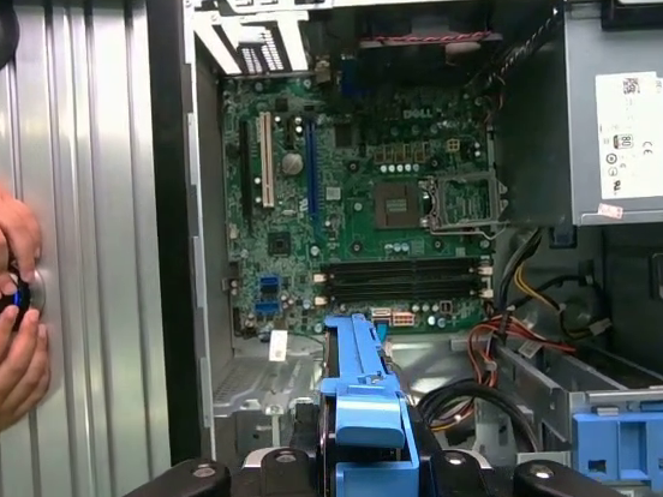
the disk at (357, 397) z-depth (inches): 5
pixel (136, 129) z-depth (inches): 18
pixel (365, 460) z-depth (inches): 5
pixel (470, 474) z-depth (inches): 4
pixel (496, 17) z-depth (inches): 12
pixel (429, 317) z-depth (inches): 17
